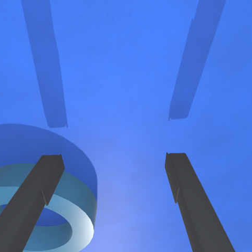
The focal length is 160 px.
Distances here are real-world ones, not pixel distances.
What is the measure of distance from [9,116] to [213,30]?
0.476ft

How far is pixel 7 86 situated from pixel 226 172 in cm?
19.1

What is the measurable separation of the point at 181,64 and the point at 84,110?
7.2 centimetres

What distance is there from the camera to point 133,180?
6.09 inches

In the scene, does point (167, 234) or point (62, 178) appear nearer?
point (62, 178)

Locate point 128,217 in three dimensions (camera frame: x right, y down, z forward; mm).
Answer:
(3, 103, 184)

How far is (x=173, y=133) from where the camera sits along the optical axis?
12.9 centimetres

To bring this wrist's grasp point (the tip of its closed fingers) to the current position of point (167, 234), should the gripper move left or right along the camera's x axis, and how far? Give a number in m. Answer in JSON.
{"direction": "right", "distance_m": 0.060}

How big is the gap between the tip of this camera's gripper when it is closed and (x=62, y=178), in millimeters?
53

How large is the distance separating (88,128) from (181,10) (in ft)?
0.31

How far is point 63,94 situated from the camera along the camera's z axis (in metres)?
0.11

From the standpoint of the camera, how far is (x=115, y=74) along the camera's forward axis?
10.6cm

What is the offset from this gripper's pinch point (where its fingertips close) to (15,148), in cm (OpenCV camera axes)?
(-7.9, -0.7, 1.3)

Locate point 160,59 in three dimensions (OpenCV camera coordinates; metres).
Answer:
(0.022, -0.042, 0.101)

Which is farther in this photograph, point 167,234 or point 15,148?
point 167,234

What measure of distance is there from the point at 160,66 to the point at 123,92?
2.9cm

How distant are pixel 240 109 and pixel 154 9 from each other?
3.64 inches

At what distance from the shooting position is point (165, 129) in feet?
0.42

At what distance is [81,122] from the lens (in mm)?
122

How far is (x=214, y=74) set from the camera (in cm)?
10.7

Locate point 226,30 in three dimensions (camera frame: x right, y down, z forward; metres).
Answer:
(0.059, -0.056, 0.095)

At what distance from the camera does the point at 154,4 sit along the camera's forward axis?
0.09 metres

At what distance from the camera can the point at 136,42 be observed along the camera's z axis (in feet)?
0.32
